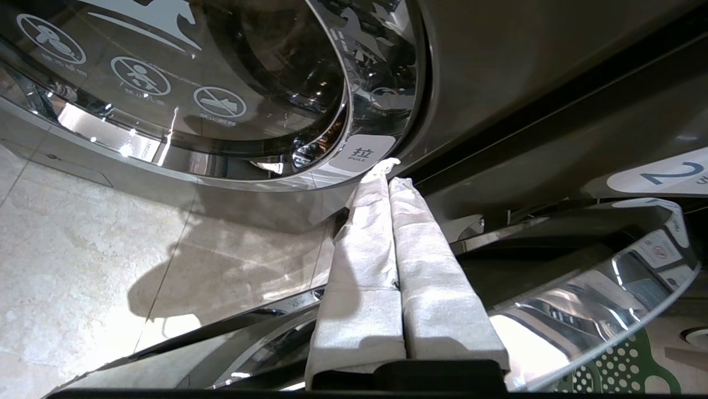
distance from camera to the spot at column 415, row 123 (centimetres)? Looks like 33.4 cm.
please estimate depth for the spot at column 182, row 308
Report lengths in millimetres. It's 848 mm away.
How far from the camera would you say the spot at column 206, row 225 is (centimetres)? Looks like 91.2 cm.
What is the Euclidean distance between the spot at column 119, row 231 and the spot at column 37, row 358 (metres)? Estimated: 0.288 m.
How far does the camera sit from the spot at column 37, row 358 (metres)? The depth is 0.733 m.
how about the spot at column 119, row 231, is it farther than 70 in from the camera no
